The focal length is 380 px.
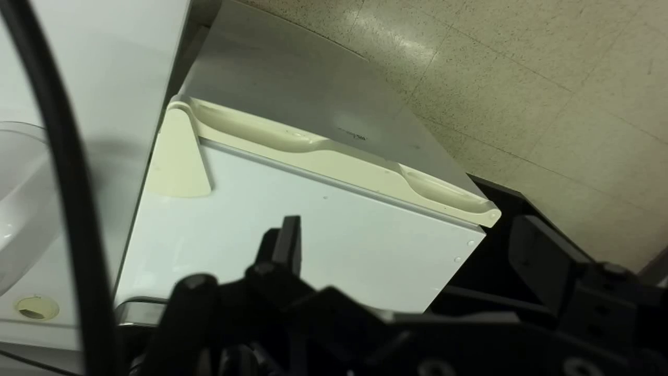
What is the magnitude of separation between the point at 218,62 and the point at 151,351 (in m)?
0.504

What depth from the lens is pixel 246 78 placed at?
0.518 meters

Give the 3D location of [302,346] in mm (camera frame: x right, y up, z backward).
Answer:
(-8, -39, -96)

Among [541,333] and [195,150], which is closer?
[541,333]

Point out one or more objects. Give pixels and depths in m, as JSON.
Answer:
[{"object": "mini fridge", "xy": [365, 250], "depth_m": 0.533}]

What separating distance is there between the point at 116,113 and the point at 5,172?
0.469ft

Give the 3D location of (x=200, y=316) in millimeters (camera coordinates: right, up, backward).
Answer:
(-33, -31, -94)

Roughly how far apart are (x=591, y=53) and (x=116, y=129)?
1.427m

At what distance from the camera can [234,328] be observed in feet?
0.364

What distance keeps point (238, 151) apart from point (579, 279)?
375 millimetres

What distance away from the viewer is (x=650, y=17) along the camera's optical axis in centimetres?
124.8

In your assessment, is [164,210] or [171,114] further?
[164,210]

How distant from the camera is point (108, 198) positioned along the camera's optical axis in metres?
0.594

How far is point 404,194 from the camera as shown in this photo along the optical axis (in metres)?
0.489

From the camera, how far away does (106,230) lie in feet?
2.032

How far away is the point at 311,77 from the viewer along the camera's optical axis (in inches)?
26.29

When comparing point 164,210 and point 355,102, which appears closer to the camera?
point 164,210

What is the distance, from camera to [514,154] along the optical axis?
1448 millimetres
